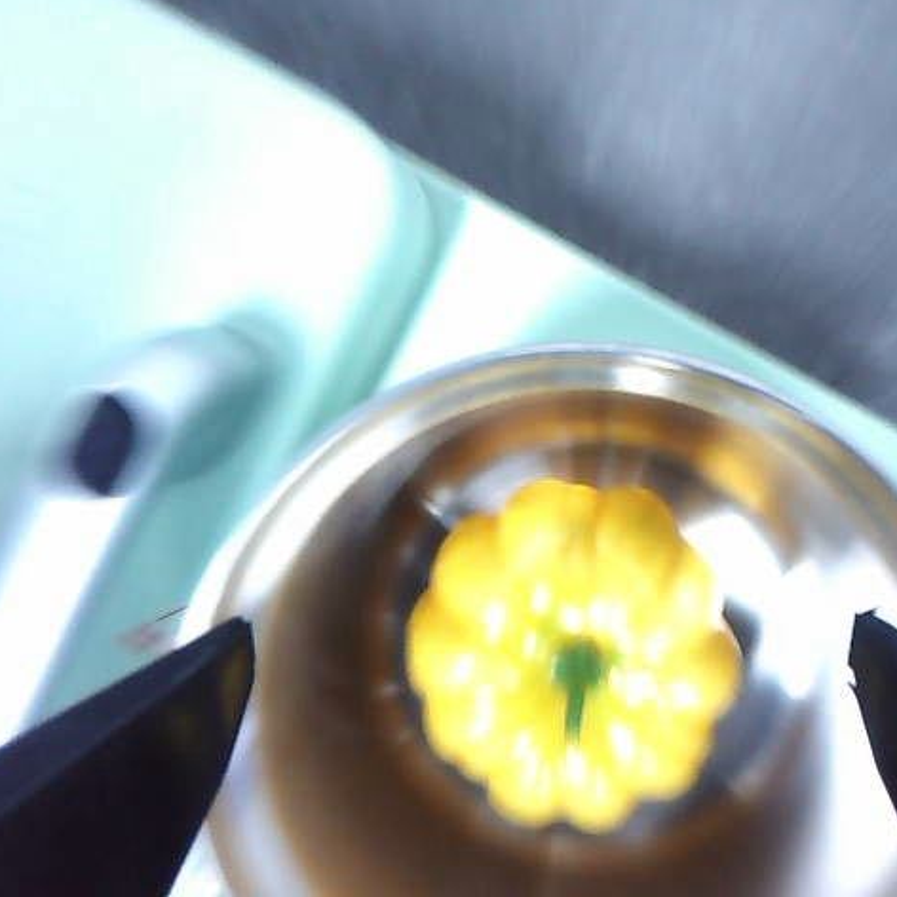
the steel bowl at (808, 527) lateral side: right
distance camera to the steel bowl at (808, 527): 0.177m
